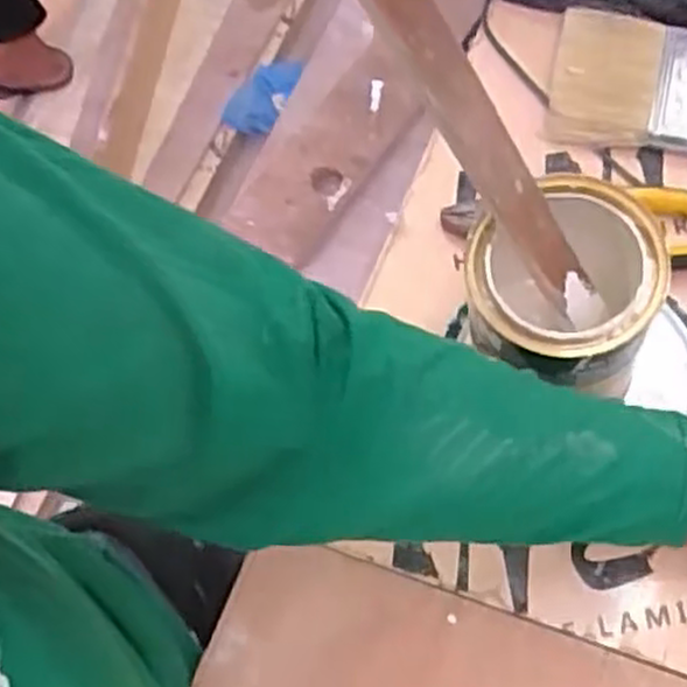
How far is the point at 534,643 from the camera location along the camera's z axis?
1.650ft

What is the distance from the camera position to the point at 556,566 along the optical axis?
0.514 m

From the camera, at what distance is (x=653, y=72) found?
61.8 centimetres

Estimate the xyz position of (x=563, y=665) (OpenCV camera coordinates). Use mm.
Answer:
(132, 193, 495)

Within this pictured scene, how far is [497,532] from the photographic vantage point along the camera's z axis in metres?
0.423

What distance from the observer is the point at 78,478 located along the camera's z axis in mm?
326

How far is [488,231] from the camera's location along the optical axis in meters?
0.469

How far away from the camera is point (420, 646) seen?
1.689 ft

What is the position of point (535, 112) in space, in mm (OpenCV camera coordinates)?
(146, -169, 656)

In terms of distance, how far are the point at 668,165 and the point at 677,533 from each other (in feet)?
1.006

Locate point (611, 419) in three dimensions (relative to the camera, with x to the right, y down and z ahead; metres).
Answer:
(0.135, 0.038, 0.423)

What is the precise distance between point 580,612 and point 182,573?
10.45 inches

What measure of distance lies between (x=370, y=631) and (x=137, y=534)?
0.609 ft

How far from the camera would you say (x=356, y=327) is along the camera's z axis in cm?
39.3

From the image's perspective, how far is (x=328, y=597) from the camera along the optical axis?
535 millimetres

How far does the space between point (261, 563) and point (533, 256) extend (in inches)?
9.87

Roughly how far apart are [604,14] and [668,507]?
0.409m
